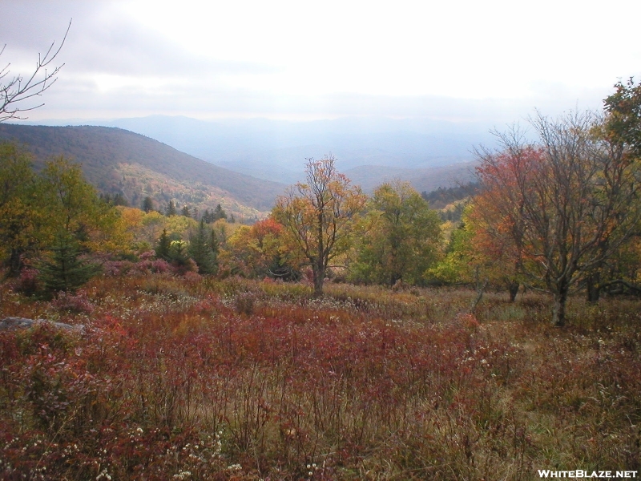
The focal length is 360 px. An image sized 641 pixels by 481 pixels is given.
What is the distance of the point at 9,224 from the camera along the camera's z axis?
16828 mm

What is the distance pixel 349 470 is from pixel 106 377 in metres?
2.78

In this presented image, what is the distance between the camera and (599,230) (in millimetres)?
7754

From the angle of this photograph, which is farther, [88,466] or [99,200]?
[99,200]

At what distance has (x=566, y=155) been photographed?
8.16 metres

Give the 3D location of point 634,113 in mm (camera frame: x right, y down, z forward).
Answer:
(7175, -2898, 8141)

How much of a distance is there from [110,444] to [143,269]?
17244 millimetres

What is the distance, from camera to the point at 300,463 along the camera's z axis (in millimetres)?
2986

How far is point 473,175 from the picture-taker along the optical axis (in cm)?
1352

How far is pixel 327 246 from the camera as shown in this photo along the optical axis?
1641 centimetres

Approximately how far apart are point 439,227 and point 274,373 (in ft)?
94.9

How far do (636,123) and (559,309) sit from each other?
4565 millimetres

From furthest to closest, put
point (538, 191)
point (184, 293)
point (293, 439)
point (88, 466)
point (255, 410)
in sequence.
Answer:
point (184, 293), point (538, 191), point (255, 410), point (293, 439), point (88, 466)

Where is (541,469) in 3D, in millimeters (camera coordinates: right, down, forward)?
(1874, 1942, 3029)

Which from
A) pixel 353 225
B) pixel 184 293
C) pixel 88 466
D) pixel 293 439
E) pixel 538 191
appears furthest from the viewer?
pixel 353 225

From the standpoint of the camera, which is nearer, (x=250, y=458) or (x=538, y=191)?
(x=250, y=458)

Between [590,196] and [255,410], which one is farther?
[590,196]

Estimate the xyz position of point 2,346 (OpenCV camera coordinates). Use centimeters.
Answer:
(-397, 133, 446)

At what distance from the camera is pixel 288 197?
1670 cm

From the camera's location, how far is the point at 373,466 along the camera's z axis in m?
3.04

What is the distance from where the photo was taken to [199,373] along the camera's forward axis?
4582mm

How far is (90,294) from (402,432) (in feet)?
34.2

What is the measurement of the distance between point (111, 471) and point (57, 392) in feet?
3.46
